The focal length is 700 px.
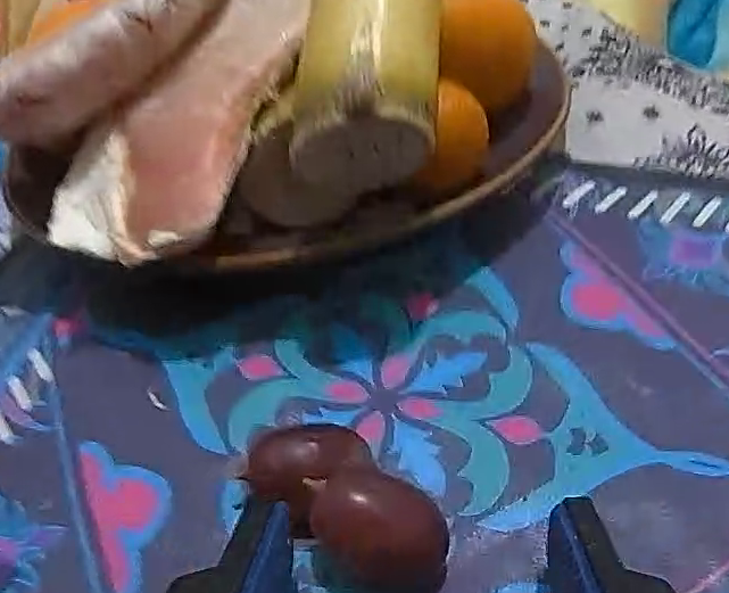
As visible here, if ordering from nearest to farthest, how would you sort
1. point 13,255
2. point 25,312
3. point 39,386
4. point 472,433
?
point 472,433 < point 39,386 < point 25,312 < point 13,255

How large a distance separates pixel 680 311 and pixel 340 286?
0.09 m

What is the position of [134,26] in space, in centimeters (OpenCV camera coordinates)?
(-6.0, -7.0, 16.6)

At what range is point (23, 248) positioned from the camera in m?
0.22

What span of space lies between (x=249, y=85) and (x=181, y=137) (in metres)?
0.02

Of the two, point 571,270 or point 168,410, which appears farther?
point 571,270

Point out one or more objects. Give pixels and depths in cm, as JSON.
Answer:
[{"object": "patterned cloth", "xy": [720, 413], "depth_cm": 14.4}]

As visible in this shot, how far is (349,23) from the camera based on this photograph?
0.484ft

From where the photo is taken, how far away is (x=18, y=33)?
59.9cm

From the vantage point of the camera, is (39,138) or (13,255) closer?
(39,138)

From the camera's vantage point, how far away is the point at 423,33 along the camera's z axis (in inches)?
5.94

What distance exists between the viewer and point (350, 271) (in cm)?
18.8

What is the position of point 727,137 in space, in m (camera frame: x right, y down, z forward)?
(0.121, -0.056, 0.211)

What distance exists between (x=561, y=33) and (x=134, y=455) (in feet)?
0.99

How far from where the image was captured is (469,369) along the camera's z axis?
0.16 meters

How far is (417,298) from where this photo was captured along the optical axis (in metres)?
0.18

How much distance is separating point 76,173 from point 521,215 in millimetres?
125

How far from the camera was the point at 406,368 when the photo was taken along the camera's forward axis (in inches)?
6.44
